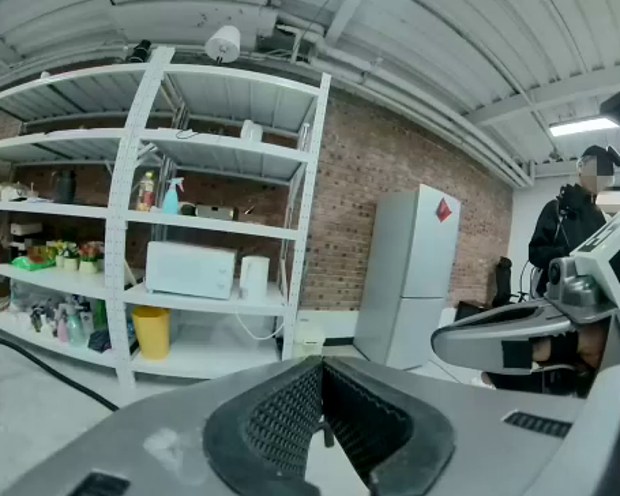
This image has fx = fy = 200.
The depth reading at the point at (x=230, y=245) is 163 centimetres.
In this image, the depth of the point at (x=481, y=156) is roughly 220 centimetres.
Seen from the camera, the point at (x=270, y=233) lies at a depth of 105 centimetres.
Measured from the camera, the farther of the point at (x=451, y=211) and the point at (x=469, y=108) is the point at (x=469, y=108).
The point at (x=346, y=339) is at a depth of 194 centimetres.
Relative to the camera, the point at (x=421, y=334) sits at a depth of 151 centimetres.
